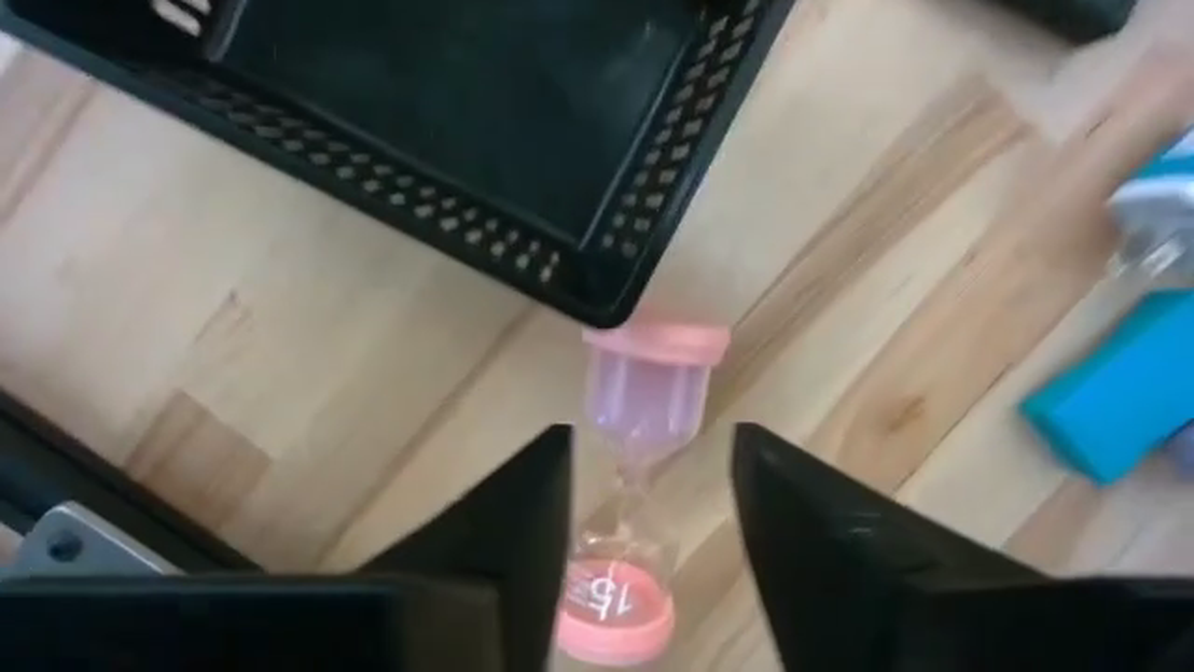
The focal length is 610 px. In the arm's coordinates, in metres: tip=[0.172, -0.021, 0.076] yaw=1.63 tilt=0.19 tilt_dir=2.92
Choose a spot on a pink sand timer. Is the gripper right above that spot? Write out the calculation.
Pink sand timer: at (653, 363)
Spot straight below the gripper: (628, 375)
Error right in the image ≈ 0.006 m
Error up in the image ≈ 0.005 m
Image right, in the arm's axes = (cos(yaw), sin(yaw)) = (cos(1.63), sin(1.63)) = (-0.059, 0.998)
Image up, in the arm's axes = (-sin(yaw), cos(yaw)) = (-0.998, -0.059)
Move = error right * image right + error up * image up = 0.006 * (-0.059, 0.998) + 0.005 * (-0.998, -0.059) = (-0.005, 0.006) m
Goal = tip + move = (0.172, -0.021) + (-0.005, 0.006) = (0.167, -0.015) m
Length of the move = sqrt((-0.005)^2 + 0.006^2) = 0.008 m
Lined up (within 0.02 m)? 0.008 < 0.02, so yes
